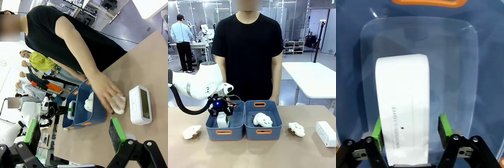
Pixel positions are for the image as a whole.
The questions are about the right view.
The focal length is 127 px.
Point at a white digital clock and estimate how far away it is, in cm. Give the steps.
Pixel: (402, 105)
Edge pixels: (378, 110), (429, 109)
Apparent span = sqrt((429 - 378)^2 + (110 - 109)^2) = 51 px
Real span ≈ 4.5 cm
Distance from the camera = focal length * real span / apparent span = 127 * 4.5 / 51 = 11.2 cm
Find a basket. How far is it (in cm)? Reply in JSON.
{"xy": [341, 70], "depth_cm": 11.7}
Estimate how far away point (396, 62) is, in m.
0.104
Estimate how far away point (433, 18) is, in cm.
16.3
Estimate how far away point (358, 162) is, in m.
0.094
